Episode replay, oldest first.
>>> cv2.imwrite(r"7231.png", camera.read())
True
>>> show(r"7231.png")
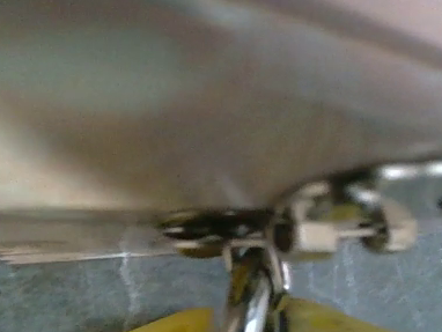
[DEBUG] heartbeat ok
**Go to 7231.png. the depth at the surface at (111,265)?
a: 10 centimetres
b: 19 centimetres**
a: 10 centimetres

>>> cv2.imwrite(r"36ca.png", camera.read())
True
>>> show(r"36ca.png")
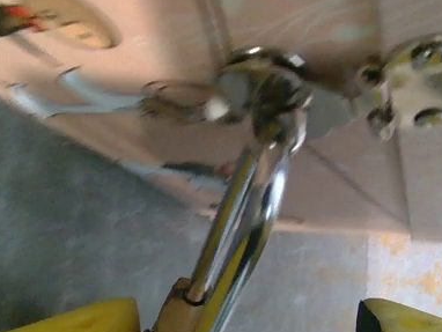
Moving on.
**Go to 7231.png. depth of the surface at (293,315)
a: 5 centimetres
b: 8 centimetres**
b: 8 centimetres

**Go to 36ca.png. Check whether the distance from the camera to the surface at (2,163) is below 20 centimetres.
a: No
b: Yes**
b: Yes

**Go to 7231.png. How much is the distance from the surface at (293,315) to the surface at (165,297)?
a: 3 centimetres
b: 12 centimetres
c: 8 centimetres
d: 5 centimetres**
a: 3 centimetres

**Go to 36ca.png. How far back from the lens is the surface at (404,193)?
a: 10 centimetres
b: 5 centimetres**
a: 10 centimetres

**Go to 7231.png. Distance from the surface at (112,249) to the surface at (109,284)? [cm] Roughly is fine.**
1 centimetre

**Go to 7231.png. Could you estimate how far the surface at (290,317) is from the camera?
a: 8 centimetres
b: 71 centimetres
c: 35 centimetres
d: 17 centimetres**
a: 8 centimetres

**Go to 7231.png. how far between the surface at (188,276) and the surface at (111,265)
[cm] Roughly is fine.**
2 centimetres

